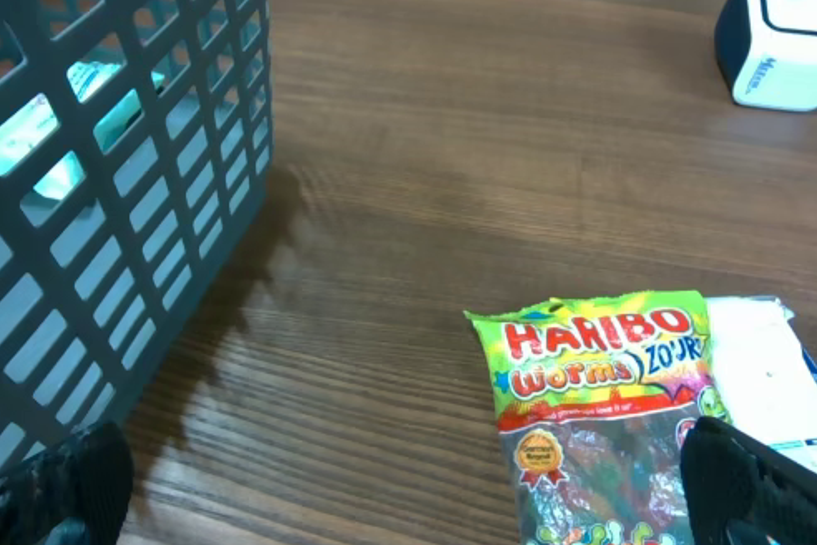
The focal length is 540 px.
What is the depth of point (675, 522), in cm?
25.5
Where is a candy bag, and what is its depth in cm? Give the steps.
Position in the image: (605, 392)
Edges: (502, 445), (722, 410)
Span in the image = sqrt((722 - 502)^2 + (445 - 410)^2) = 223 px
True span ≈ 11.4 cm
Depth = focal length * true span / span in the image = 540 * 11.4 / 223 = 27.6 cm
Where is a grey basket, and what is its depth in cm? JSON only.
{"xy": [40, 291], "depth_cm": 18.6}
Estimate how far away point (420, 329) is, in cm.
34.3
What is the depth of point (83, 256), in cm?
19.9
